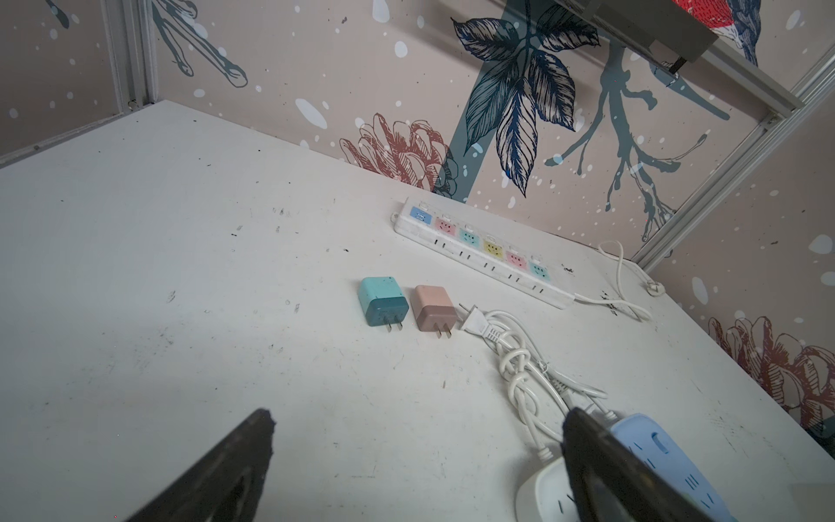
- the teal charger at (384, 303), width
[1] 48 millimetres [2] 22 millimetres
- 1
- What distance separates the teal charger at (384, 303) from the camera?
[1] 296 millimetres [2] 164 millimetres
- 1
